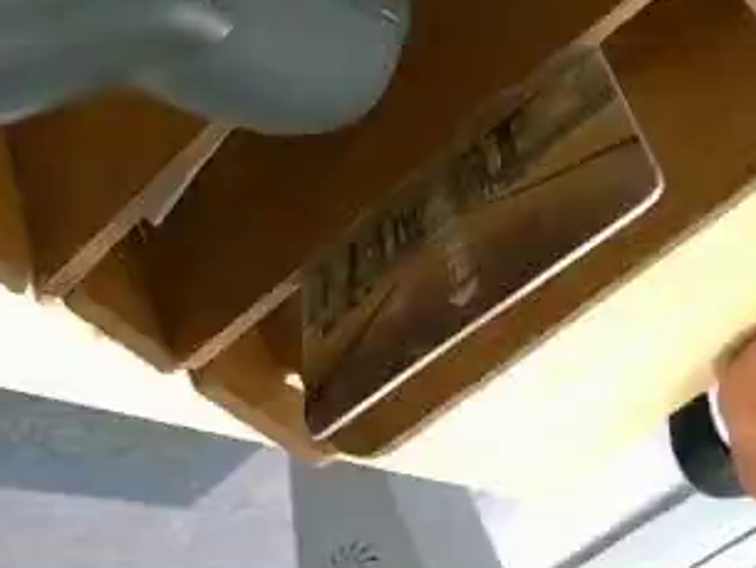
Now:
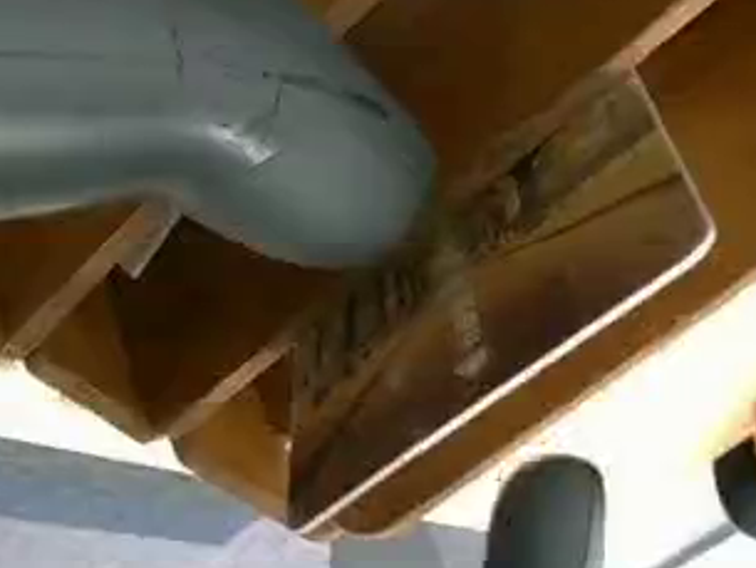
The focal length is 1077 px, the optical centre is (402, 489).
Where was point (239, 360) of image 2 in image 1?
[254, 297]
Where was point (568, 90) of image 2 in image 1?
[541, 64]
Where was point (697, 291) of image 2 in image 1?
[651, 240]
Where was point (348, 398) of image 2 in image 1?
[353, 327]
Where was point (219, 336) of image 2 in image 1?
[234, 277]
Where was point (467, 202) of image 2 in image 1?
[455, 161]
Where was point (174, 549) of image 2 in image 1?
[138, 513]
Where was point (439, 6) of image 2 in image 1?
out of view
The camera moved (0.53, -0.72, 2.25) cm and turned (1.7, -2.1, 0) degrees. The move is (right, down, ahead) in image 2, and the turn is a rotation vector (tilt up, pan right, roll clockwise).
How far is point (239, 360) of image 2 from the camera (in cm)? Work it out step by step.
Same point in image 1: (254, 297)
Lens distortion: small
With the camera's turn undone = (254, 297) rotated by (-1.7, 2.1, 0) degrees = (295, 331)
Disparity in x = 295 - 239 = 56 px
Pixels from centre = 295 - 402 = -107 px
Depth = (focal length * move right - pixels from centre * move ahead) / disparity = (1077 * 0.53 - (-107) * 2.25) / 56 = (570.81 - (-240.75)) / 56 = 811.56 / 56 = 14.5 cm
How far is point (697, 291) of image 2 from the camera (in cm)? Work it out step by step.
Same point in image 1: (651, 240)
Lens distortion: small
With the camera's turn undone = (651, 240) rotated by (-1.7, 2.1, 0) degrees = (691, 271)
Disparity in y = 271 - 291 = -20 px
Pixels from centre = 271 - 489 = -218 px
Depth = (focal length * move down - pixels from centre * move ahead) / disparity = (1077 * (-0.72) - (-218) * 2.25) / (-20) = (-775.44 - (-490.5)) / (-20) = -284.94 / (-20) = 14.2 cm
